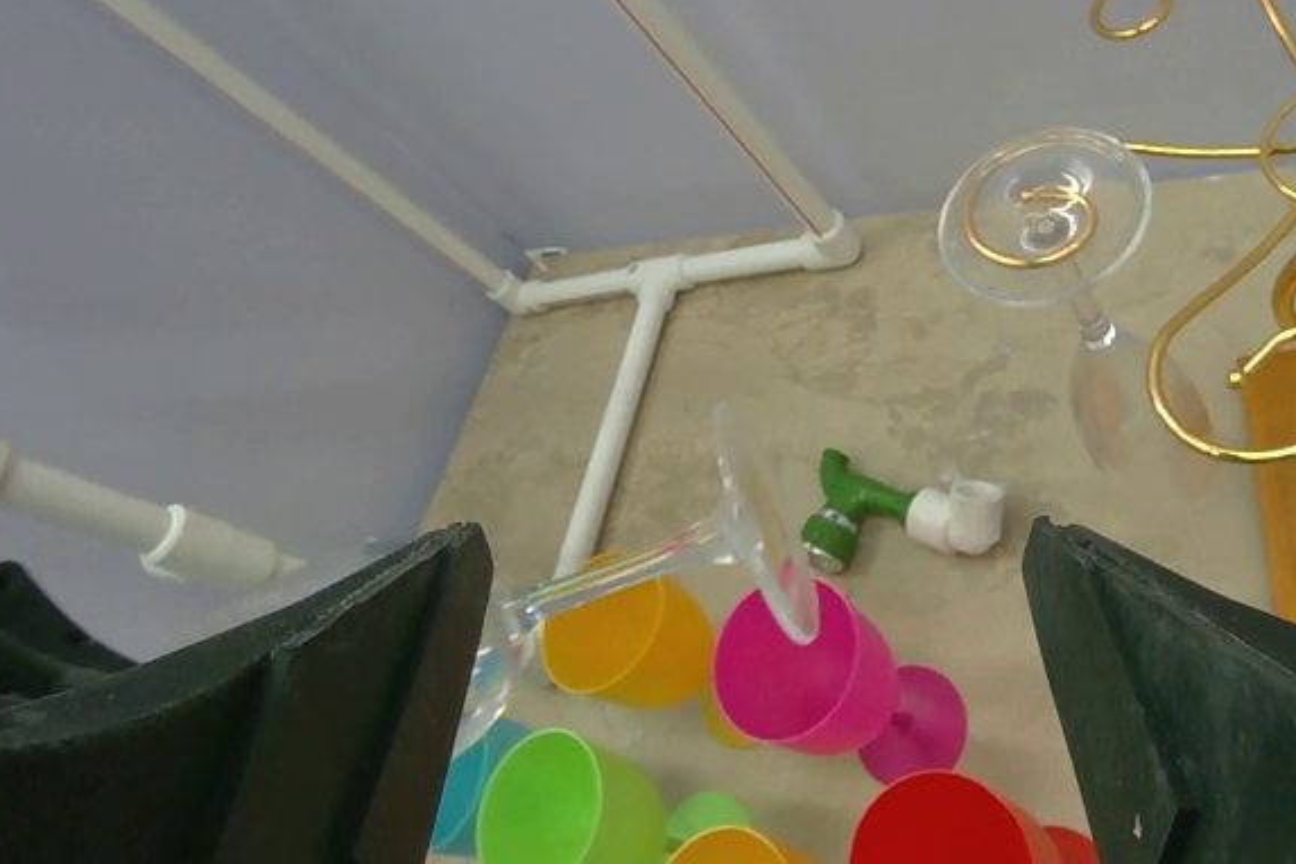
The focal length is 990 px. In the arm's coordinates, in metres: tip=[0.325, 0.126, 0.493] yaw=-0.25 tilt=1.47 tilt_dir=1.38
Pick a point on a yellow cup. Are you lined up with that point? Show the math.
Yellow cup: pixel (650, 650)
Going straight down, the gripper lands: below the image
Gap right in the image ≈ -0.255 m
Gap up in the image ≈ 0.114 m
Image right, in the arm's axes = (cos(yaw), sin(yaw)) = (cos(-0.25), sin(-0.25)) = (0.969, -0.247)
Image up, in the arm's axes = (-sin(yaw), cos(yaw)) = (0.247, 0.969)
Move = gap right * image right + gap up * image up = -0.255 * (0.969, -0.247) + 0.114 * (0.247, 0.969) = (-0.219, 0.173) m
New position = tip + move = (0.325, 0.126) + (-0.219, 0.173) = (0.106, 0.299) m
Distance to move = sqrt((-0.219)^2 + 0.173^2) = 0.279 m
Lined up (within 0.02 m)? 0.279 >= 0.02, so no
